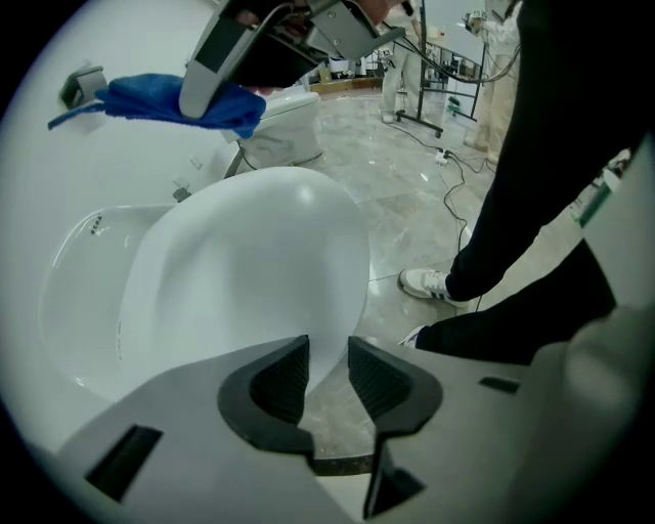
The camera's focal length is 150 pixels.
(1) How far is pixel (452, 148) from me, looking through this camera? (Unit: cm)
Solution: 89.7 centimeters
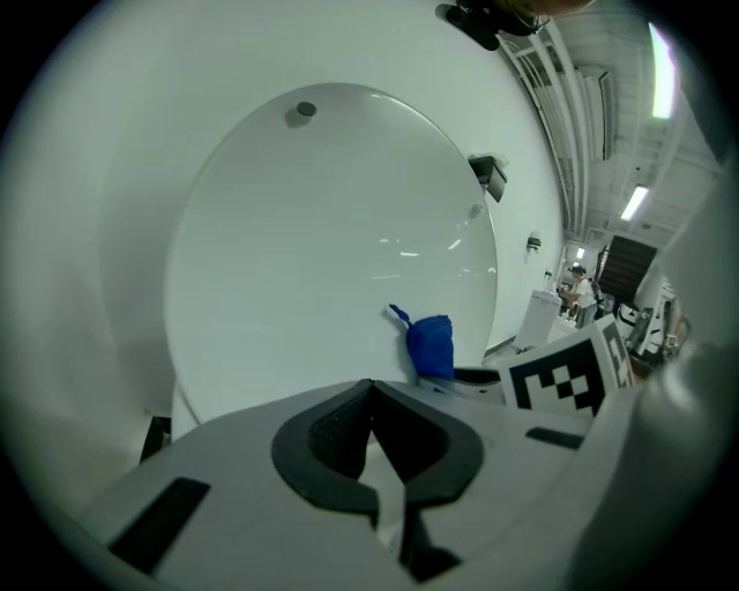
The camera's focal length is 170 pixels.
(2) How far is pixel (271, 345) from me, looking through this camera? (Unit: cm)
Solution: 12.3 centimeters
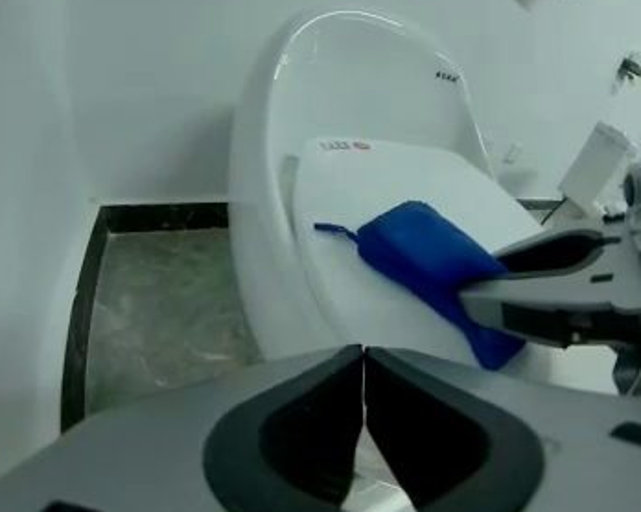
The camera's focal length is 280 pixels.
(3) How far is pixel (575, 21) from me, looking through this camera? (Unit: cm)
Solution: 53.2 centimeters
